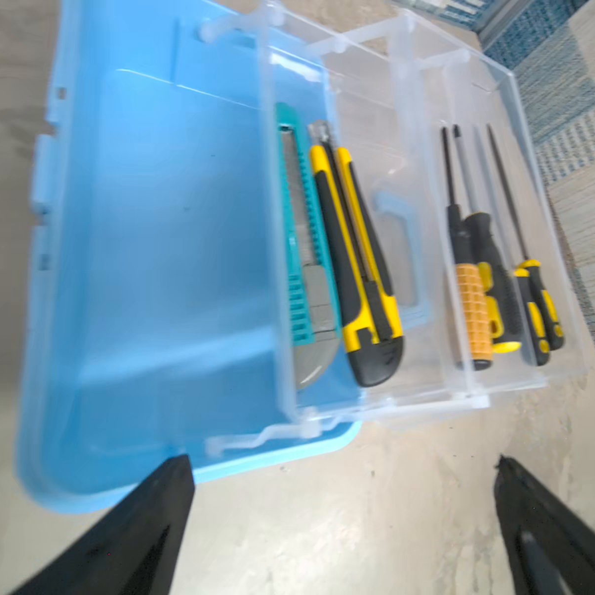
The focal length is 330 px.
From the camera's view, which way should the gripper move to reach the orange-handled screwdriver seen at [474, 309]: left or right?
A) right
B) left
A) right
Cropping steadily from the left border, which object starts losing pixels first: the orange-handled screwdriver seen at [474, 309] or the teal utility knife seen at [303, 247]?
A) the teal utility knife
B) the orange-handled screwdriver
A) the teal utility knife
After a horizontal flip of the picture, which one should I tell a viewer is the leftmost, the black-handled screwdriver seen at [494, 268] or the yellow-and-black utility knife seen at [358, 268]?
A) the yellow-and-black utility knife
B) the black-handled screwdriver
B) the black-handled screwdriver
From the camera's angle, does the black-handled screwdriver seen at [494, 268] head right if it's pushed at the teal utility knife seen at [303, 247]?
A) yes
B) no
B) no
